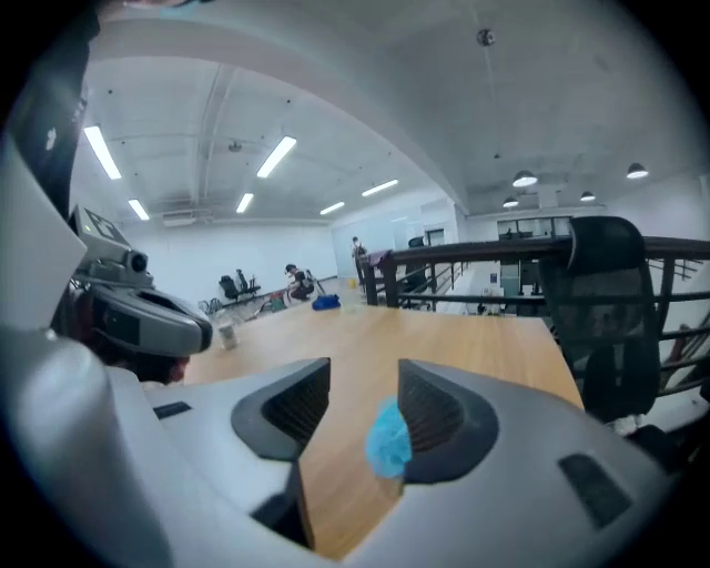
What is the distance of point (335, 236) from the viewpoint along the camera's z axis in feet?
24.67

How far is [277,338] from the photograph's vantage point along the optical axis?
61.4cm

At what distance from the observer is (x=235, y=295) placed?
459.3cm

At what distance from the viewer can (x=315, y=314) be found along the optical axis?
867 mm

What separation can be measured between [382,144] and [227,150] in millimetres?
3644

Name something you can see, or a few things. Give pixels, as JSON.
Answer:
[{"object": "wad", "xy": [389, 436]}]

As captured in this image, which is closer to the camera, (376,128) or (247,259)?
(376,128)

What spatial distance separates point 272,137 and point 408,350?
4223 millimetres

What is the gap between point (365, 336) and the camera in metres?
0.56

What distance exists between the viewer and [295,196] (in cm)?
583.0

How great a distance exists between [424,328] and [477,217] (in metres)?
8.30

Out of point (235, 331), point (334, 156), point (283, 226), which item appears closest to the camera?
point (235, 331)

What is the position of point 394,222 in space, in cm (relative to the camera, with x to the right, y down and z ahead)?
(125.4, -196.8, 586.5)

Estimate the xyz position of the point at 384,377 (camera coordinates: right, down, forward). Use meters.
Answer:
(0.056, 0.235, 0.346)

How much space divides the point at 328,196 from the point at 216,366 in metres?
7.30

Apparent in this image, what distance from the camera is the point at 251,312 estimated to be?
3806 mm

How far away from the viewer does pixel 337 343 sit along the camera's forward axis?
1.754ft

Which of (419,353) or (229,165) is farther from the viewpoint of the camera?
(229,165)
